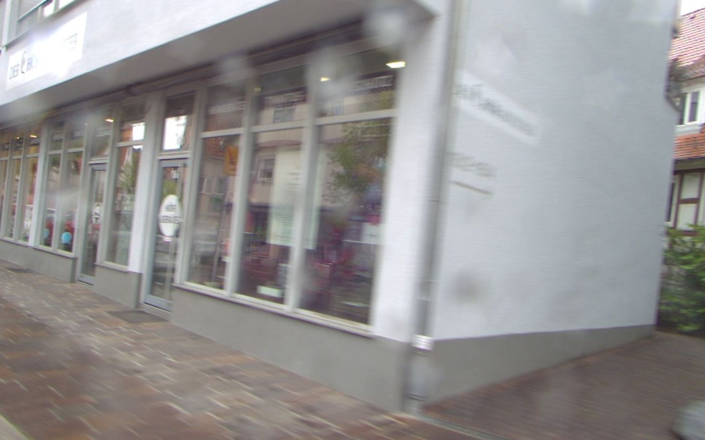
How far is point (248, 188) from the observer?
6649 mm

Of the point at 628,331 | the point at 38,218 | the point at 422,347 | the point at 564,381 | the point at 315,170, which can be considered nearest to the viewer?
the point at 422,347

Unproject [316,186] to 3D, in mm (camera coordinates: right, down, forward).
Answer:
(-401, -355, 6023)

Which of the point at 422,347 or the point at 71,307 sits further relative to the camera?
the point at 71,307

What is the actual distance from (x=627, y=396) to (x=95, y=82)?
8.36 meters

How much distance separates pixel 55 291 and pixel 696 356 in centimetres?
1094

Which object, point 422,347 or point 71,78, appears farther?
point 71,78

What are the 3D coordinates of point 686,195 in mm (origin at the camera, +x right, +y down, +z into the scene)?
(8894, -595, 15014)

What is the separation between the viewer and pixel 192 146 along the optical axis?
291 inches

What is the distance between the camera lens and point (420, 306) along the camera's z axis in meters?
4.88

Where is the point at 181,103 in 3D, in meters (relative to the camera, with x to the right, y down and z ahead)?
(-2.73, -1.78, 8.55)

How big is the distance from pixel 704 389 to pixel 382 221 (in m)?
4.82

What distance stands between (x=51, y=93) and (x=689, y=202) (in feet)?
50.4

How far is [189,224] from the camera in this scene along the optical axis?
739 centimetres

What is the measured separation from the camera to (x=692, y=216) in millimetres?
14794

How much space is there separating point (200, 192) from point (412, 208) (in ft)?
12.3

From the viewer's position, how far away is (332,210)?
11.4 m

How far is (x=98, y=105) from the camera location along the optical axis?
913 centimetres

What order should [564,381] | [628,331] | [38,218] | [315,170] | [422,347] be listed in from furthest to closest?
[38,218] > [628,331] > [564,381] > [315,170] > [422,347]

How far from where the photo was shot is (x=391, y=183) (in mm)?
4987

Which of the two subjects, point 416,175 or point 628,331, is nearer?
point 416,175

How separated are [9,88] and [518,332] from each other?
10.4 m

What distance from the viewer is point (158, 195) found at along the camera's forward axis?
813cm
